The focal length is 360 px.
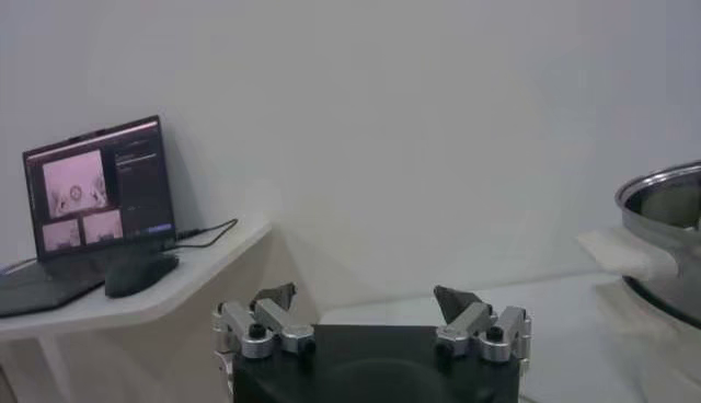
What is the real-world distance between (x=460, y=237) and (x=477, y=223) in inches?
1.52

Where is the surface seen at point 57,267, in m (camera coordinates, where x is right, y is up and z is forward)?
(-0.567, -0.124, 0.685)

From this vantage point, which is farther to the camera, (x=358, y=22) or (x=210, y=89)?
(x=210, y=89)

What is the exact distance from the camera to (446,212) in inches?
26.40

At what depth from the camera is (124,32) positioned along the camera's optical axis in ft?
2.35

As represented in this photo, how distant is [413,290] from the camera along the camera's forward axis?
71.2 centimetres

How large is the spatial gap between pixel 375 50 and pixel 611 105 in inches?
15.95

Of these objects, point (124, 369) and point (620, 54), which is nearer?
point (620, 54)

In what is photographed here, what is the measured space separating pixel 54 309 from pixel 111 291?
0.09m

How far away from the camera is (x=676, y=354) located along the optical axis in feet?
0.96

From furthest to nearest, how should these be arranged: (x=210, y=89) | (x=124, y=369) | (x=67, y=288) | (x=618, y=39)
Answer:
(x=124, y=369) → (x=210, y=89) → (x=618, y=39) → (x=67, y=288)

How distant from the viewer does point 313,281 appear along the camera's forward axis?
750mm

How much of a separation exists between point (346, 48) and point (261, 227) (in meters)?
0.37

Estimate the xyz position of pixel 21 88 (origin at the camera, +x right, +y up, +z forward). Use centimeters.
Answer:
(-72.9, 25.3, 78.6)

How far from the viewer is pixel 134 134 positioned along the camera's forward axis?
731 mm

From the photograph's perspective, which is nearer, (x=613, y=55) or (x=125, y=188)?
(x=613, y=55)

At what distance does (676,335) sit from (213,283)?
0.77 m

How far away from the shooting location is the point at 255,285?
777 mm

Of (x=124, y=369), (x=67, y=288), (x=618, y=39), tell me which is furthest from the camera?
(x=124, y=369)

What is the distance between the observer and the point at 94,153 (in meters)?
0.76

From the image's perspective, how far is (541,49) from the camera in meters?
0.59

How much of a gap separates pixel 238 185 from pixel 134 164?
0.716 ft

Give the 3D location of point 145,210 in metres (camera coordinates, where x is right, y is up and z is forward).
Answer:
(-0.422, -0.016, 0.729)
